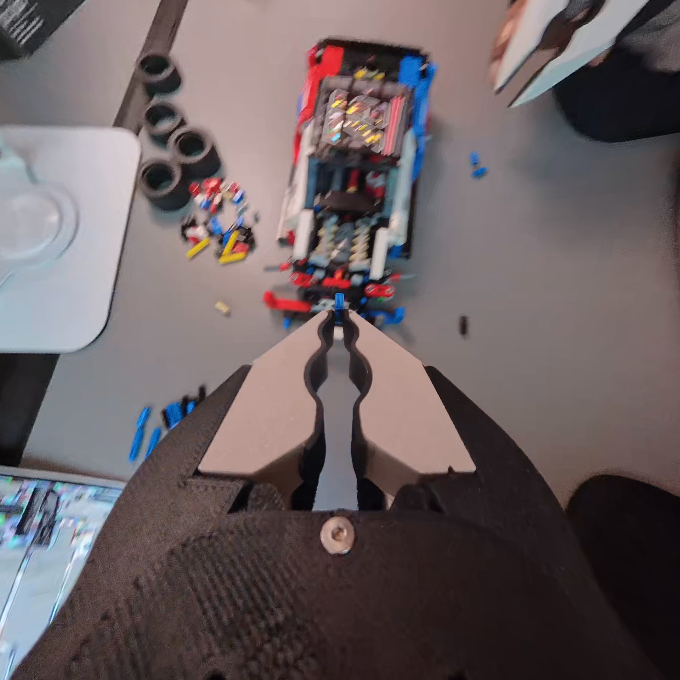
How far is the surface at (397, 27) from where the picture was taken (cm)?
33.1 centimeters
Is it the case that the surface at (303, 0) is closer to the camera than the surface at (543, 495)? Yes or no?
No
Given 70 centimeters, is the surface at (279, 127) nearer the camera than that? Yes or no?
Yes
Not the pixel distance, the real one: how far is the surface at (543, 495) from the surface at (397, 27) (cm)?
48.0 centimeters
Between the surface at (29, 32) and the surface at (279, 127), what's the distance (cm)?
28.8 centimeters
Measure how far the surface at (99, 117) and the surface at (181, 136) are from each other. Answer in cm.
11.1 centimeters
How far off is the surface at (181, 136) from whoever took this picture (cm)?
27.2 centimeters
